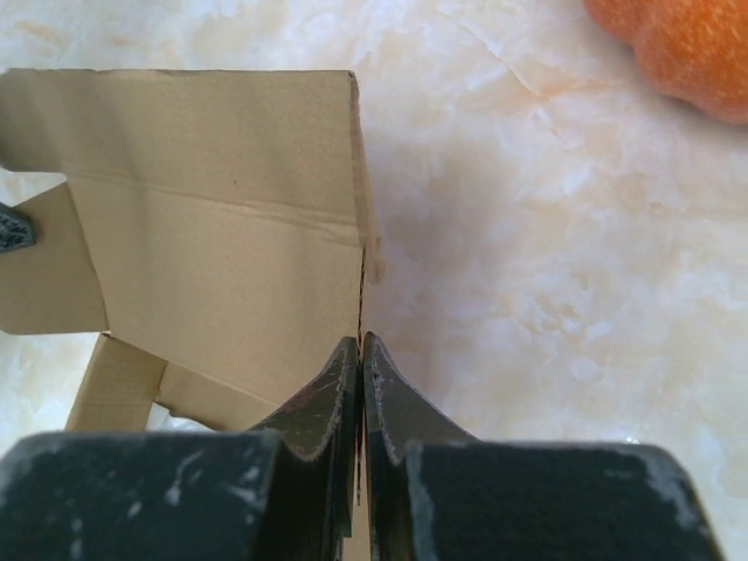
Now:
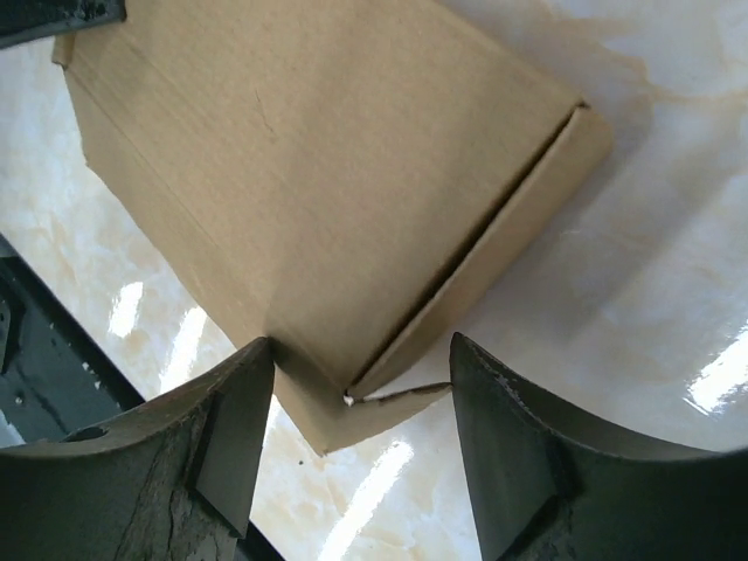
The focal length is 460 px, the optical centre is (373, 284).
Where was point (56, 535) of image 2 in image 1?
on the gripper
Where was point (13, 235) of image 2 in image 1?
out of view
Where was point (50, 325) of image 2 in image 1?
out of view
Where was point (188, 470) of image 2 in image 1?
on the gripper
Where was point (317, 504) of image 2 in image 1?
out of view
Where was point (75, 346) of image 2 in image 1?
out of view
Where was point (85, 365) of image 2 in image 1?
out of view
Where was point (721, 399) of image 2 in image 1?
out of view
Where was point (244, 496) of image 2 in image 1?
on the gripper
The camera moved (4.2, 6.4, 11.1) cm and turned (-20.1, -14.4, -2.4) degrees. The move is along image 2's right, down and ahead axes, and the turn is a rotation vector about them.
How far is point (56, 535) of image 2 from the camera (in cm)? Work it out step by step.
In image 1: it moves with the camera, so can't triangulate
Estimated depth ≈ 5.0 cm
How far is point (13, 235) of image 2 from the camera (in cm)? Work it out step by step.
In image 1: out of view, so can't triangulate
Estimated depth ≈ 32.9 cm
